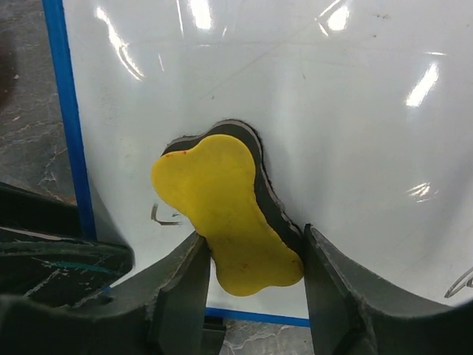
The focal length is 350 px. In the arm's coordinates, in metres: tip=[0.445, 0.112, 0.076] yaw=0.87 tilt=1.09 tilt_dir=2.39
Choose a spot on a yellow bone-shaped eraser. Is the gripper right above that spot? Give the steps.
Yellow bone-shaped eraser: at (227, 203)
Going straight down, the gripper lands at: (256, 235)
Error right in the picture ≈ -0.012 m
Error up in the picture ≈ 0.008 m
Picture right, in the arm's axes = (cos(yaw), sin(yaw)) = (cos(0.87), sin(0.87)) = (0.645, 0.764)
Picture up, in the arm's axes = (-sin(yaw), cos(yaw)) = (-0.764, 0.645)
Move = error right × picture right + error up × picture up = -0.012 × (0.645, 0.764) + 0.008 × (-0.764, 0.645) = (-0.014, -0.004) m
Target = tip + move = (0.445, 0.112) + (-0.014, -0.004) = (0.431, 0.108) m
Length of the move = √((-0.014)² + (-0.004)²) = 0.015 m
Lined up (within 0.02 m)? 0.015 < 0.02, so yes
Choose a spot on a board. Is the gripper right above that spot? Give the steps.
Board: at (372, 121)
Going straight down, the gripper lands at: (256, 235)
Error right in the picture ≈ 0.038 m
Error up in the picture ≈ 0.036 m
Picture right, in the arm's axes = (cos(yaw), sin(yaw)) = (cos(0.87), sin(0.87)) = (0.645, 0.764)
Picture up, in the arm's axes = (-sin(yaw), cos(yaw)) = (-0.764, 0.645)
Move = error right × picture right + error up × picture up = 0.038 × (0.645, 0.764) + 0.036 × (-0.764, 0.645) = (-0.003, 0.052) m
Target = tip + move = (0.445, 0.112) + (-0.003, 0.052) = (0.442, 0.164) m
Length of the move = √((-0.003)² + 0.052²) = 0.052 m
Lined up (within 0.02 m)? 0.052 ≥ 0.02, so no
